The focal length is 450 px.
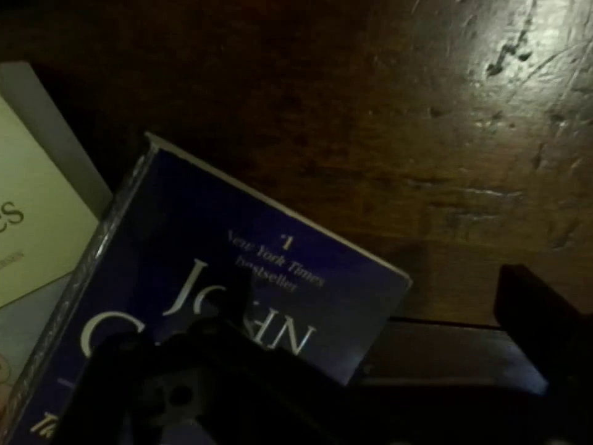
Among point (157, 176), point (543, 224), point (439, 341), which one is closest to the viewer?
point (157, 176)

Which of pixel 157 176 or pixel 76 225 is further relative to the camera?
pixel 76 225

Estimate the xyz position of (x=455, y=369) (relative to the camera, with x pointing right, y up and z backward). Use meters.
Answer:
(0.079, -0.073, -0.224)

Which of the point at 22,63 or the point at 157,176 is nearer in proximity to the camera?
the point at 157,176

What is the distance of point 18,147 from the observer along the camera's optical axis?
16.0 centimetres

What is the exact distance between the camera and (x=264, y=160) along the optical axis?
0.188 m

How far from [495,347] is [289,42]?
0.554ft

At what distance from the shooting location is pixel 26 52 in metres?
0.174

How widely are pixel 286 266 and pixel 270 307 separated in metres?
0.016

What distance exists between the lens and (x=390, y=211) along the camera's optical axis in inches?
7.67

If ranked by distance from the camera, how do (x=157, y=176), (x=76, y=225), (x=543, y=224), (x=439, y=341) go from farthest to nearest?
(x=439, y=341), (x=543, y=224), (x=76, y=225), (x=157, y=176)

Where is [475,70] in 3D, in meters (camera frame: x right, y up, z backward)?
(0.069, 0.058, -0.174)

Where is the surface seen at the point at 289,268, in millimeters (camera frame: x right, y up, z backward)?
(-2, -16, -157)

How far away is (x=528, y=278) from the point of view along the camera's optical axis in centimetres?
14.4

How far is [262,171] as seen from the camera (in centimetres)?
19.0

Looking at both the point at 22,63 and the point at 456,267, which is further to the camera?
the point at 456,267

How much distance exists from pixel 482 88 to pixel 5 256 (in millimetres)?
196

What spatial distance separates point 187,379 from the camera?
0.113 meters

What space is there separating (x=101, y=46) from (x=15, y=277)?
9.6 cm

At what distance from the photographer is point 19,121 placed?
0.513ft

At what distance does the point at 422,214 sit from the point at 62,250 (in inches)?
5.79

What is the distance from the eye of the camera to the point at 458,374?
22.5 centimetres

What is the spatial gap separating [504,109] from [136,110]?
14.6cm
